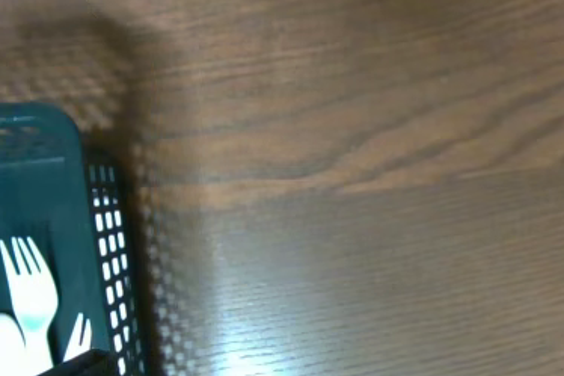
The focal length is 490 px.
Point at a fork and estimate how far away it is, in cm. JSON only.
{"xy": [33, 293], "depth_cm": 28.3}
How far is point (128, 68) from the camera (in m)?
0.289
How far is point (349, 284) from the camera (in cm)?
30.4
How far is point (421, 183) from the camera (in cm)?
30.2
